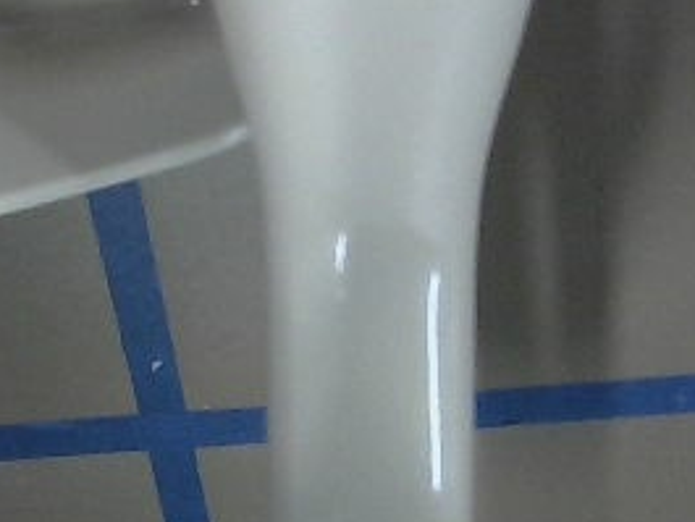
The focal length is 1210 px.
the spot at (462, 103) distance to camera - 13.4 cm
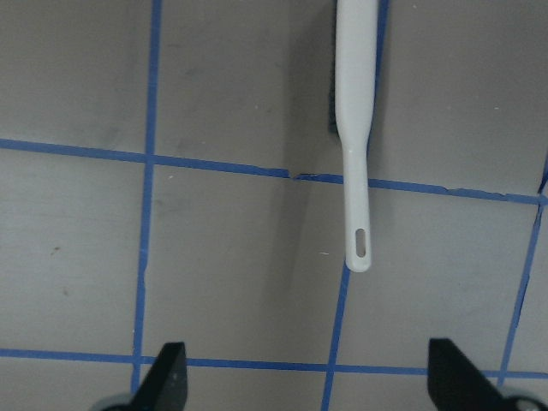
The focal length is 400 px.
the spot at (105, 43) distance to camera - 40.5 cm
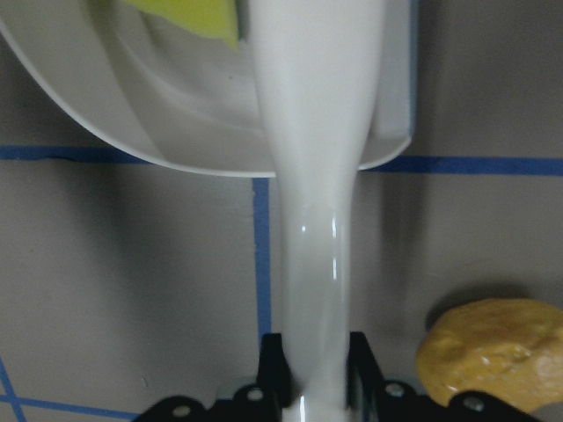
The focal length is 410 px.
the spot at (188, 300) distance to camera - 29.0 cm
